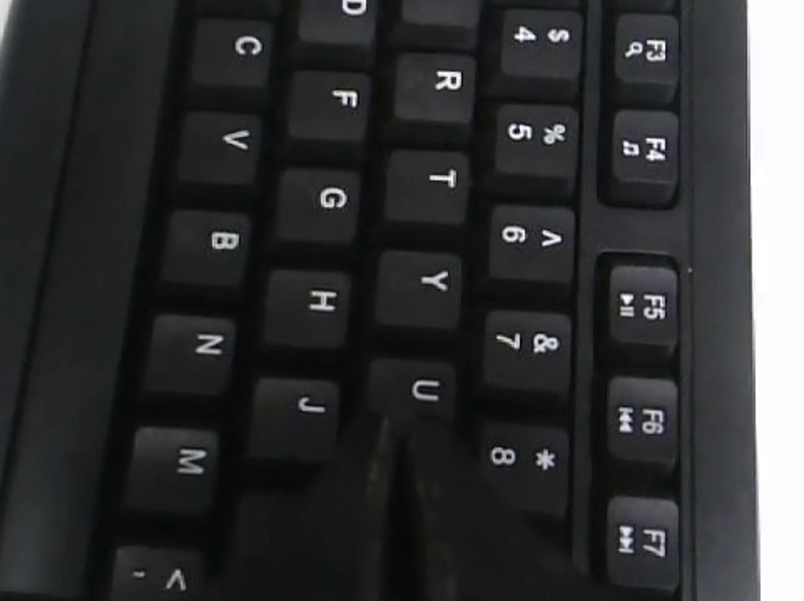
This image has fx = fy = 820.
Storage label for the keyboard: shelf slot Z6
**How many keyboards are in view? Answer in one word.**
One

**Compute the displacement from the fingertips to the keyboard at (x=341, y=119) in the end-effector frame. Report lengths in cm. Answer in JSON. Positive means left and up and forward.**
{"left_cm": 0.9, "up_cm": 5.0, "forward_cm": 5.1}

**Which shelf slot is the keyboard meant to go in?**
The keyboard is meant to go in shelf slot Z6.

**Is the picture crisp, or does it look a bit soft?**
It looks a bit soft and grainy, though the letters can still be read.

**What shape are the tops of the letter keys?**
They are roughly square with slightly rounded corners.

